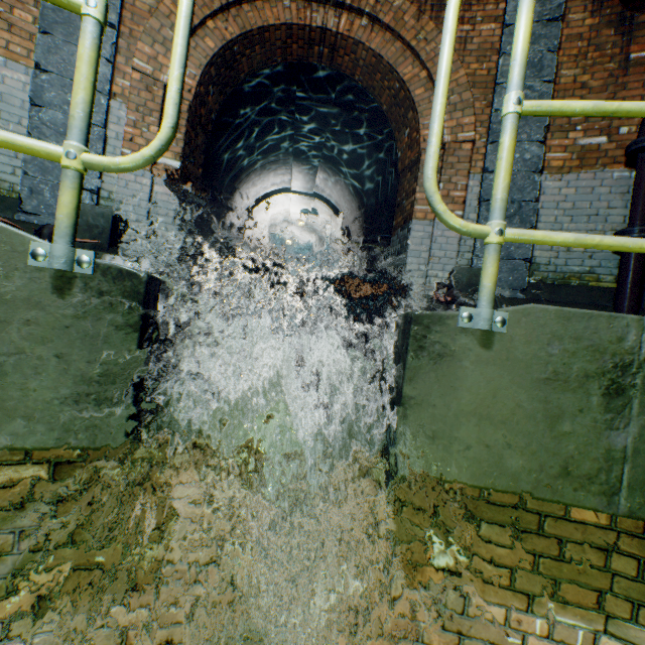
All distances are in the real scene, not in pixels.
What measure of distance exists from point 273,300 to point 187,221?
15904 millimetres

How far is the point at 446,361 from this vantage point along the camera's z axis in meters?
1.19

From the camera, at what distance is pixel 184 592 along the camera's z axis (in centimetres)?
147

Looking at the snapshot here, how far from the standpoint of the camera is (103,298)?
1.06 metres

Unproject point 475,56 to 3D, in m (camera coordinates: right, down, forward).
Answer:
(2.14, -3.72, 4.52)

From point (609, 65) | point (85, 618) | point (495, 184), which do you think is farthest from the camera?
point (609, 65)

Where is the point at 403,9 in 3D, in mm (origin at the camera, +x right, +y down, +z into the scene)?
(1131, -4363, 4496)

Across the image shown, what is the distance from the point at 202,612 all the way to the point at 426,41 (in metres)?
6.35

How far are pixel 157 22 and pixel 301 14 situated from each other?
196 cm

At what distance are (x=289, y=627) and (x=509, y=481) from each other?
1.26m

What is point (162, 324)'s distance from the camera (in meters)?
1.48

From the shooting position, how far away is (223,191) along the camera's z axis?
8969mm

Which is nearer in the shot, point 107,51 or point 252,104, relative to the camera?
point 107,51

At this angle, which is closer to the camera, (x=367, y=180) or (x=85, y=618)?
(x=85, y=618)

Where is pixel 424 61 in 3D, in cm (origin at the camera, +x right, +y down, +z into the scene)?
(143, -363, 450)

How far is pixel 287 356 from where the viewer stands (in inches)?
72.0

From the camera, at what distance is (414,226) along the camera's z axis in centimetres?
465

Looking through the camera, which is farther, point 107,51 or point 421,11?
point 421,11

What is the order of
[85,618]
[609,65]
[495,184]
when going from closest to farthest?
[495,184] < [85,618] < [609,65]

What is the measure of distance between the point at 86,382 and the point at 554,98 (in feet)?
19.3

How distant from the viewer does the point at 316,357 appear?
1.88 metres

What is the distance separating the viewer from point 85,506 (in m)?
1.37

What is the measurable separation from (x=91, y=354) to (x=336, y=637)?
169 cm
